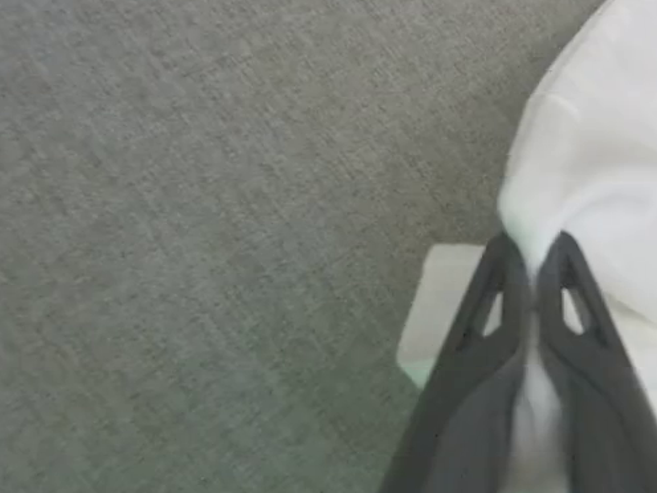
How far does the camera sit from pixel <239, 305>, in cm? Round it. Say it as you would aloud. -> Fourteen centimetres
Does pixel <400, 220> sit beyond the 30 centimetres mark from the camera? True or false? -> False
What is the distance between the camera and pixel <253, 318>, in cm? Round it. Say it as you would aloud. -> Fourteen centimetres
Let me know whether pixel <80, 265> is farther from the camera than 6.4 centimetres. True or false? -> True
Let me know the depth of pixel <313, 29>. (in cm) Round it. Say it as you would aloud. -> Sixteen centimetres
